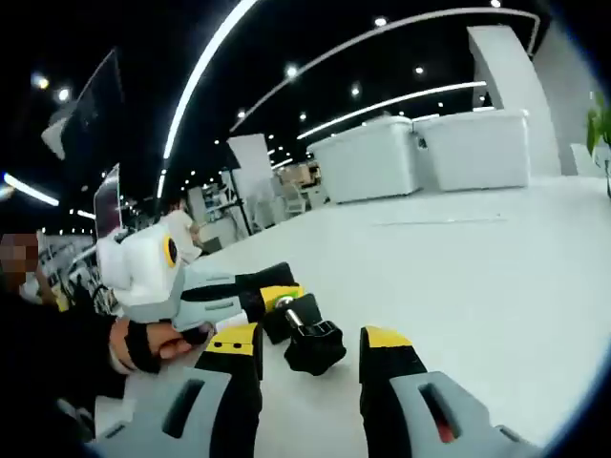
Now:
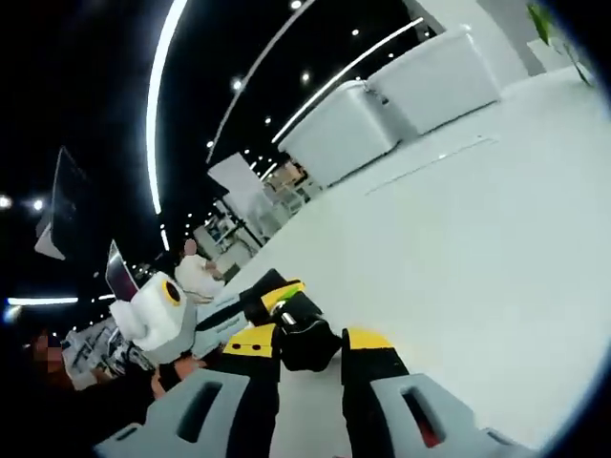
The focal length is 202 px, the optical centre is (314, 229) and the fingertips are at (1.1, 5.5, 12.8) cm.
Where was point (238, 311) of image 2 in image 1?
[232, 294]
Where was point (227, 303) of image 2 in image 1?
[220, 281]
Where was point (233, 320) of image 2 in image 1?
[225, 302]
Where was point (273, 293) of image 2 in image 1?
[273, 288]
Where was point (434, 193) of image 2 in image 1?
[443, 250]
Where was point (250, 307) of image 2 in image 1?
[248, 295]
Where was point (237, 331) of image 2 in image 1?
[227, 317]
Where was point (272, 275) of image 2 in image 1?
[282, 269]
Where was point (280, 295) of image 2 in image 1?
[281, 293]
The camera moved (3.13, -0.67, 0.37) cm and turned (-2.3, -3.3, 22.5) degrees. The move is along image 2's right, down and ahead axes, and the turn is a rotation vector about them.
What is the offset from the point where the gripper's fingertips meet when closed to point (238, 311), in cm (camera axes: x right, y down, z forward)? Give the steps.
Match in image 1: (232, 294)
Lens distortion: too large to triangulate
Depth by eye: about 17.8 cm
Right of the camera: about -7.5 cm
Down from the camera: about 8.1 cm
Offset = (right, down, depth) - fingertips = (-7.5, 8.1, 17.8) - (1.1, 5.5, 12.8) = (-8.6, 2.6, 5.0) cm
Between the fingers? no
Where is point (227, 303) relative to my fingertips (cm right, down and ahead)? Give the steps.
Match in image 1: (220, 281)
Lens distortion: too large to triangulate
Depth by eye: about 19.5 cm
Right of the camera: about -9.4 cm
Down from the camera: about 8.1 cm
Offset = (right, down, depth) - fingertips = (-9.4, 8.1, 19.5) - (1.1, 5.5, 12.8) = (-10.5, 2.6, 6.7) cm
Between the fingers? no
